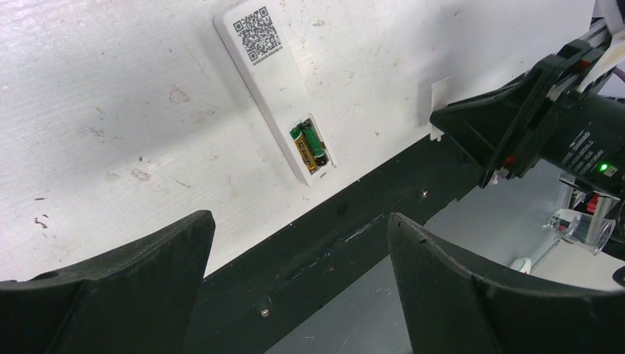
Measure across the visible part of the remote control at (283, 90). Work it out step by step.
True size ≈ 3.7 cm
Endpoints: (257, 104), (302, 80)
Apparent size = √((302 − 257)² + (104 − 80)²) = 51 px
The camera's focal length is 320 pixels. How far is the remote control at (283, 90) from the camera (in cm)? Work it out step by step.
Depth = focal length × true size ÷ apparent size = 320 × 3.7 ÷ 51 = 23.2 cm
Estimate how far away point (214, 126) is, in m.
0.233
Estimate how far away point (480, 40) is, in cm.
36.8
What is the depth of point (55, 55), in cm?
17.2
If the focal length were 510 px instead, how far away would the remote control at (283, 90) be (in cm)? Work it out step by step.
Depth = focal length × true size ÷ apparent size = 510 × 3.7 ÷ 51 = 37.0 cm
